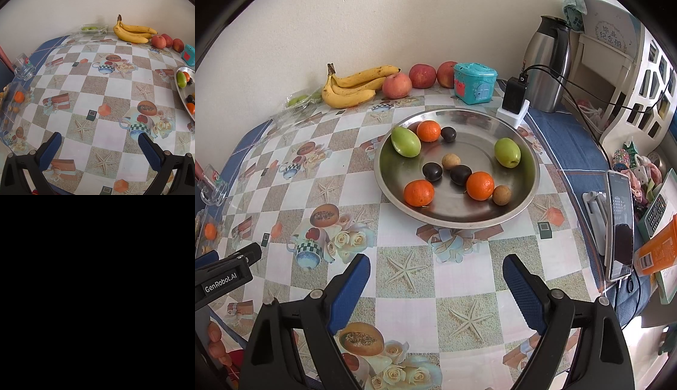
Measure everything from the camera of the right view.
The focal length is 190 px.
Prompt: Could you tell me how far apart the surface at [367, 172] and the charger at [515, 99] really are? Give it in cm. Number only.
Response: 30

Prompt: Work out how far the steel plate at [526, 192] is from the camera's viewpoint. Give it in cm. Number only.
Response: 22

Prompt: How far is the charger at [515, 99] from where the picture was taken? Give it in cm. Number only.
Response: 28

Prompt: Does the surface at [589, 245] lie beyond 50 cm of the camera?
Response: No.

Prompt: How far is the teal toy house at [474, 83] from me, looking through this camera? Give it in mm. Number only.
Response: 318

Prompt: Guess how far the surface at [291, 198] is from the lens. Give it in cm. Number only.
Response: 25

